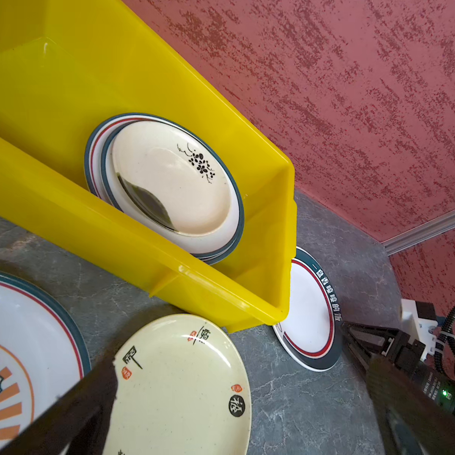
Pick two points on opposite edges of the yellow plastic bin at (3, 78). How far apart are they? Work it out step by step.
Real span ≈ 24.8 cm
Edge pixels: (44, 237), (149, 28)
Apparent span = √((149 − 44)² + (237 − 28)²) = 234 px
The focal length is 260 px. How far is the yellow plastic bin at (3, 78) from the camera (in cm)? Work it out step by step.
Depth = focal length × real span ÷ apparent span = 260 × 24.8 ÷ 234 = 27.6 cm
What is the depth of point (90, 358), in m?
0.214
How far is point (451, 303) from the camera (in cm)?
67.7
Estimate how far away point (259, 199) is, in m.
0.405
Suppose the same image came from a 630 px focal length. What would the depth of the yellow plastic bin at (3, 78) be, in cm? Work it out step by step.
Depth = focal length × real span ÷ apparent span = 630 × 24.8 ÷ 234 = 66.8 cm
